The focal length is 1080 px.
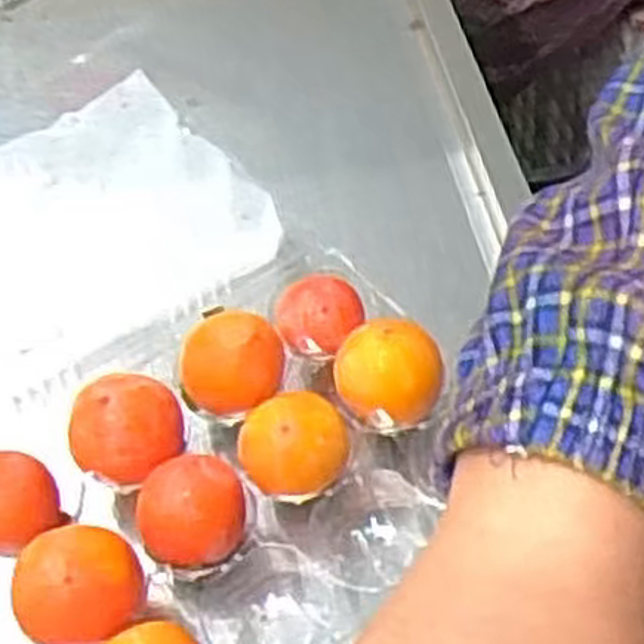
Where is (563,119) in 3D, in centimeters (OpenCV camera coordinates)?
(27.6, -23.2, 120.9)

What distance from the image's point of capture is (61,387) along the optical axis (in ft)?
1.513

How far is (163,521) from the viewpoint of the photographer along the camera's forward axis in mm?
393

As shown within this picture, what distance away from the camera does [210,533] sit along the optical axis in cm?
39.5

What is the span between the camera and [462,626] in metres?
0.224

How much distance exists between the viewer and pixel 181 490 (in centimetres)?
39.9

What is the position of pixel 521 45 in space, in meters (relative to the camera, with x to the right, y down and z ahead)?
(0.182, -0.252, 0.968)

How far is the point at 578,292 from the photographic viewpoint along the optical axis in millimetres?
249

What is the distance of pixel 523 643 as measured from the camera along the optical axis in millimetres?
218

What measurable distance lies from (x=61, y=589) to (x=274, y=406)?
9.7cm

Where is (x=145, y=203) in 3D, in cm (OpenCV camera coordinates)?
(-8.5, -5.8, 54.3)

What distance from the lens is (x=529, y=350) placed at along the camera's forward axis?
25.3 centimetres

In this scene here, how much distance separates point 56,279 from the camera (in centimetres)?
51.7
